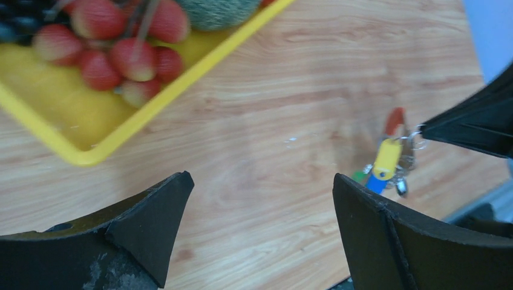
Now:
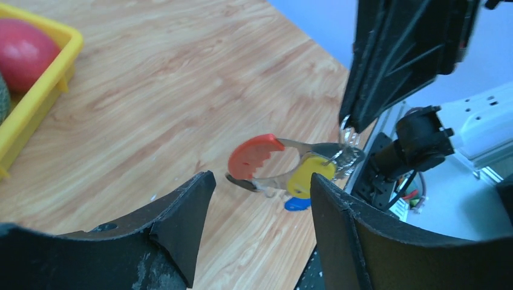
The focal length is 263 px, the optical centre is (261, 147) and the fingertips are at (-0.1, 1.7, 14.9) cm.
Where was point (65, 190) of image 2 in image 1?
[243, 94]
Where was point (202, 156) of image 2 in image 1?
[340, 129]
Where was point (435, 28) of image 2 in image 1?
out of view
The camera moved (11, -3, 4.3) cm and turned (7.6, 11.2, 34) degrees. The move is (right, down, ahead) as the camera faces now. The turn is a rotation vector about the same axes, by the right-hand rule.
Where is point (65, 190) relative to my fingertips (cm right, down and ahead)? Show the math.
Match in image 1: (243, 94)
Lens distortion: small
Corrected for the turn = (243, 94) rotated by (-7.6, -11.2, -34) degrees = (176, 161)
Disparity in x = 176 - 65 = 111 px
Pixels from centre = 176 - 261 = -85 px
Depth = (focal length * move right - pixels from centre * move ahead) / disparity = (263 * 11 - (-85) * 4.3) / 111 = (2893 - (-365.5)) / 111 = 3258.5 / 111 = 29.4 cm
Right of the camera ≈ -22.2 cm
Down from the camera ≈ 4.9 cm
Offset = (right, down, depth) - fingertips = (-22.2, 4.9, 29.4) - (-0.1, 1.7, 14.9) = (-22.1, 3.2, 14.5) cm
If I closed now, would that point be between the fingertips? no
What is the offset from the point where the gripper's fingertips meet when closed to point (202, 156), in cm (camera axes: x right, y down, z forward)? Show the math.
Match in image 1: (340, 129)
Lens distortion: small
Corrected for the turn = (340, 129) rotated by (-7.6, -11.2, -34) degrees = (276, 137)
Disparity in x = 276 - 202 = 74 px
Pixels from centre = 276 - 261 = 15 px
Depth = (focal length * move right - pixels from centre * move ahead) / disparity = (263 * 11 - 15 * 4.3) / 74 = (2893 - 64.5) / 74 = 2828.5 / 74 = 38.2 cm
Right of the camera = (x - centre x) * depth / focal length = (202 - 261) * 38.2 / 263 = -8.6 cm
Down from the camera = (y - centre y) * depth / focal length = (156 - 147) * 38.2 / 263 = 1.3 cm
Offset = (right, down, depth) - fingertips = (-8.6, 1.3, 38.2) - (-0.1, 1.7, 14.9) = (-8.5, -0.4, 23.3) cm
If I closed now, would that point be between the fingertips? no
